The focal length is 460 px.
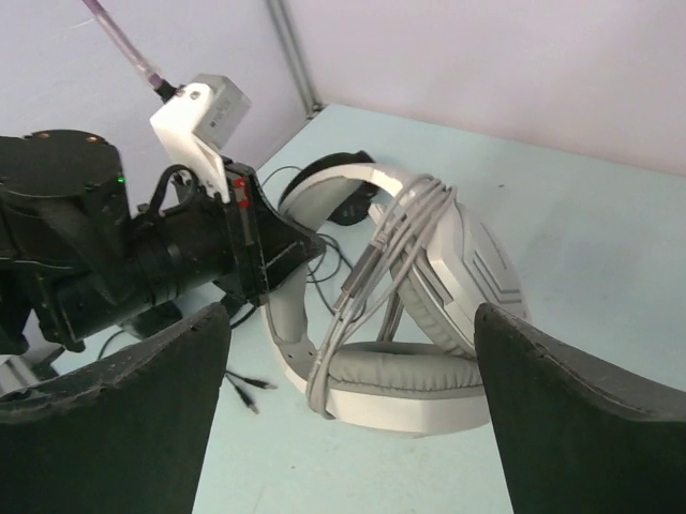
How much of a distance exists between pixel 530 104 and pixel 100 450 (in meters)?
0.743

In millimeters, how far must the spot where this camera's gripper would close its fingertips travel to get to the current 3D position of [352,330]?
144

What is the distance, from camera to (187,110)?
0.269 meters

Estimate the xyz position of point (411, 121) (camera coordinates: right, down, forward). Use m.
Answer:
(0.127, -0.252, 0.853)

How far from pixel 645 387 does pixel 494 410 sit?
0.173 feet

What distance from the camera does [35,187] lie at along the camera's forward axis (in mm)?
210

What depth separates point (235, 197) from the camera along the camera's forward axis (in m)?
0.295

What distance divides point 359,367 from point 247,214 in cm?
12.4

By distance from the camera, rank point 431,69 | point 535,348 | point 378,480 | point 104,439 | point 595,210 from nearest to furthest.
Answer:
1. point 104,439
2. point 535,348
3. point 378,480
4. point 595,210
5. point 431,69

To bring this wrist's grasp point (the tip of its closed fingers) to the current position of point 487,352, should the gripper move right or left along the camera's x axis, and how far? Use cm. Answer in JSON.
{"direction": "right", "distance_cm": 4.0}

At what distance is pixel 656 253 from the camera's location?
55.2 centimetres

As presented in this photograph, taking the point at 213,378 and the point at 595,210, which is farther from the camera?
the point at 595,210

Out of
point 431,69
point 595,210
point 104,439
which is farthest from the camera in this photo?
point 431,69

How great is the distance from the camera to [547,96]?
66.6 centimetres

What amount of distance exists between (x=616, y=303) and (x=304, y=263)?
0.378 m

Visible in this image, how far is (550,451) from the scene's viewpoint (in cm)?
9.1

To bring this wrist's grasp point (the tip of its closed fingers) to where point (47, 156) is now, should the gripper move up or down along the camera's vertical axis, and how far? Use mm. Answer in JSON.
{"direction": "up", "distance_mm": 67}

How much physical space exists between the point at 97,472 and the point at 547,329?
53.5cm

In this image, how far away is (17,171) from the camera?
0.703 ft

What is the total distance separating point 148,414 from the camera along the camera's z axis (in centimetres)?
9.2

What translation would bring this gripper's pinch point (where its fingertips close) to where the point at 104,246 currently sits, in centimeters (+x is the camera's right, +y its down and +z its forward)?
(-12.6, -2.3, 9.1)

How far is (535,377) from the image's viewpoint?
0.319ft

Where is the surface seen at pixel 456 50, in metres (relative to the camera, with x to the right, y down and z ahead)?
(0.175, -0.319, 0.707)

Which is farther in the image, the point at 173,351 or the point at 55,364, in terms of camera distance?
the point at 55,364

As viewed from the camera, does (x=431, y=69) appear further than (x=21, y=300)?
Yes

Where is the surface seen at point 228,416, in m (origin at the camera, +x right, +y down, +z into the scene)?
(-0.139, 0.195, 0.566)

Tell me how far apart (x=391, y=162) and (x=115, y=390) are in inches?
29.38
